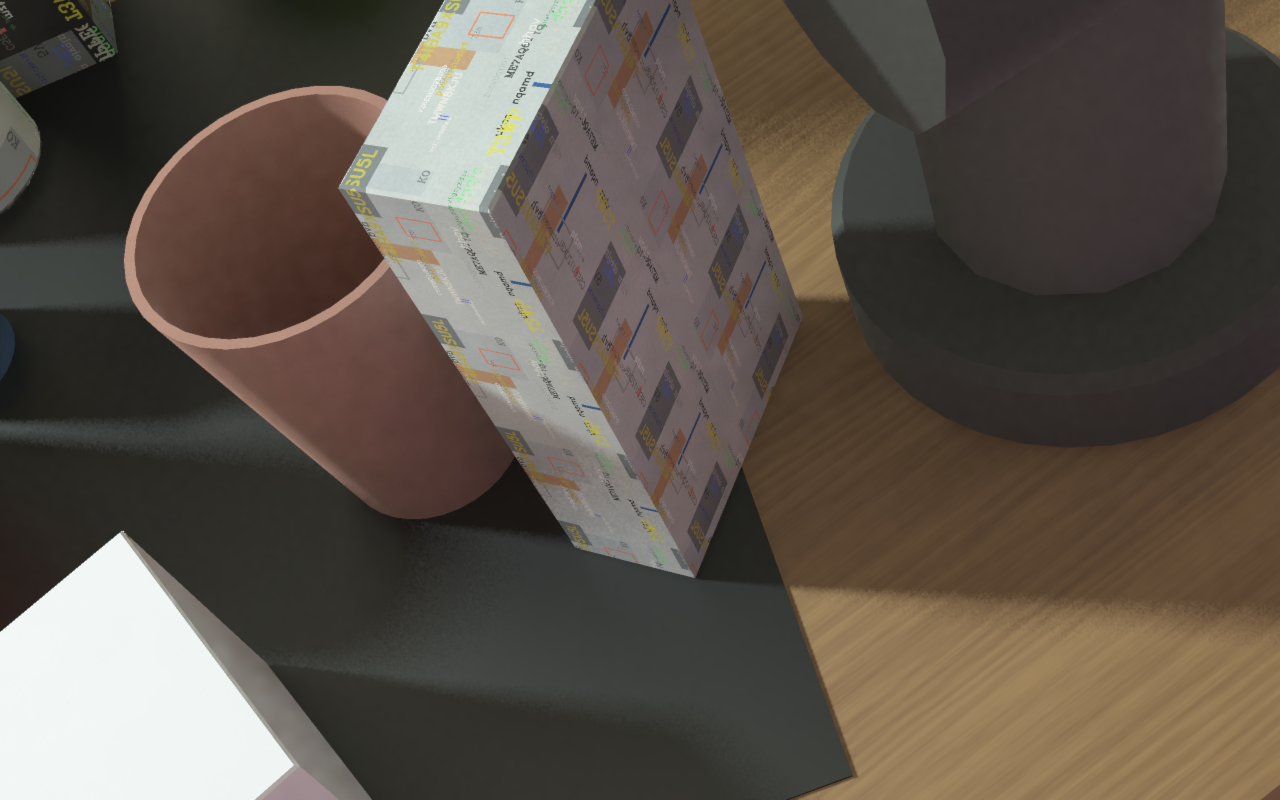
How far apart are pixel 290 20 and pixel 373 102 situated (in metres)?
0.224

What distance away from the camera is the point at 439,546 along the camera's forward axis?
0.534 m

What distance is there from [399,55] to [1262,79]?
1.007 ft

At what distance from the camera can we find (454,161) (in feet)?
1.238

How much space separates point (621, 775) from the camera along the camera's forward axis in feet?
1.567

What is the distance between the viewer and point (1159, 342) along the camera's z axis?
0.463 metres

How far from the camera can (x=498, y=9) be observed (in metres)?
0.399

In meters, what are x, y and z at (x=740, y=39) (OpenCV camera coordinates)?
(0.034, -0.123, 0.612)

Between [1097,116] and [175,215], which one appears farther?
[175,215]

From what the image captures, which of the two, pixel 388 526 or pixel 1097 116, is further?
pixel 388 526

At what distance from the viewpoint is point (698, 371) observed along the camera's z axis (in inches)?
18.81

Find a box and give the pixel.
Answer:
(587, 256)

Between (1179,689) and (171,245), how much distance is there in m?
0.290

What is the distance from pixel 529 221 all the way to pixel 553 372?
0.167 ft

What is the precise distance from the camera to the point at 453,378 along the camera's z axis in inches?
19.40

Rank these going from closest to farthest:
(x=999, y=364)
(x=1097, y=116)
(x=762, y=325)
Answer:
(x=1097, y=116) → (x=999, y=364) → (x=762, y=325)

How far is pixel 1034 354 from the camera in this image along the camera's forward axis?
0.472 metres

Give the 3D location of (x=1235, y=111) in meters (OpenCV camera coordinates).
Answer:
(0.165, -0.080, 0.495)
